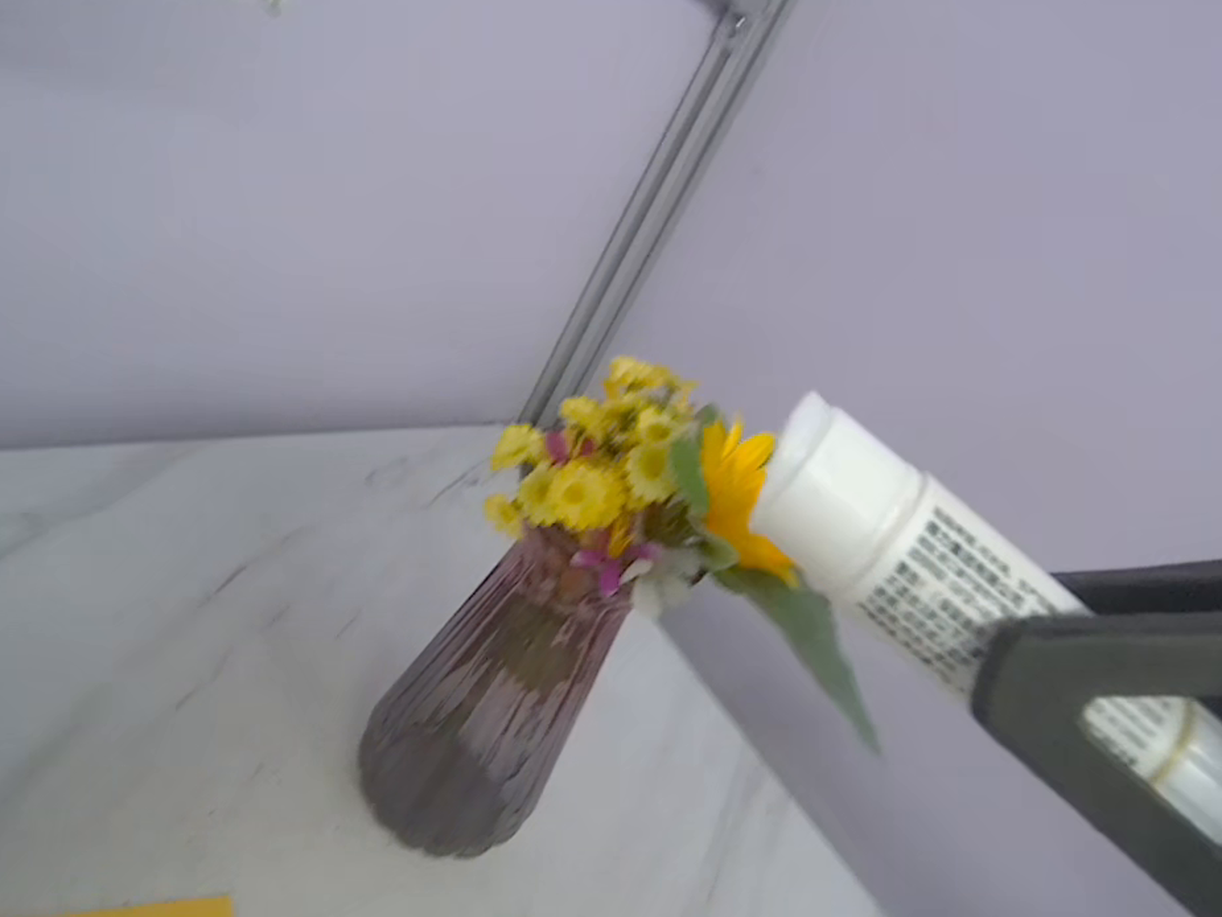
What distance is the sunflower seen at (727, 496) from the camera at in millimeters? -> 345 mm.
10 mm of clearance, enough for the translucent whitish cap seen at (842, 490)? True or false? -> False.
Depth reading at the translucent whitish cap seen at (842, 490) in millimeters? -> 140 mm.
